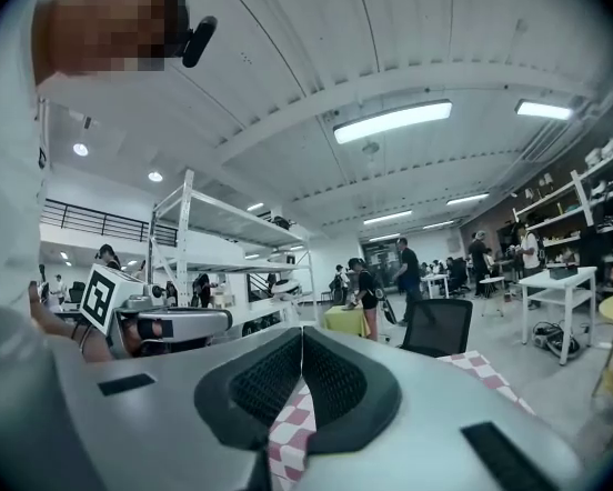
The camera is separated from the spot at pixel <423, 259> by 208.0 in.
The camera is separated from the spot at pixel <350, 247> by 210.9 in.
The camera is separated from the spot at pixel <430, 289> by 162.9 in.
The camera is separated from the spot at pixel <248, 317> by 46.8 in.
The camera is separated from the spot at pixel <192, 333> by 6.0 in.
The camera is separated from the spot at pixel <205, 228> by 60.3 in.
